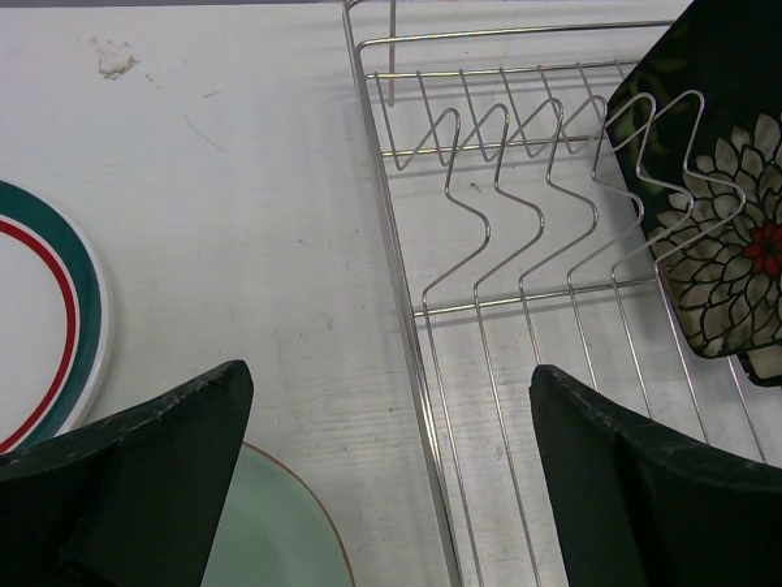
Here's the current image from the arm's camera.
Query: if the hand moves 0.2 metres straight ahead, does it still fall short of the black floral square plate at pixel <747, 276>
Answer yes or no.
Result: No
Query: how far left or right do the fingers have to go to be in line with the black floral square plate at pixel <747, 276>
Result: 0.19 metres right
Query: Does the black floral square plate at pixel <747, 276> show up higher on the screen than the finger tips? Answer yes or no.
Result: Yes
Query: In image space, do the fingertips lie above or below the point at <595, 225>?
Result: Below
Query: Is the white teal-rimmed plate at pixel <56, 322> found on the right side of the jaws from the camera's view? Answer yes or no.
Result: No
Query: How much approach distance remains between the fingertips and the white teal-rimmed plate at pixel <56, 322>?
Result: 0.10 metres
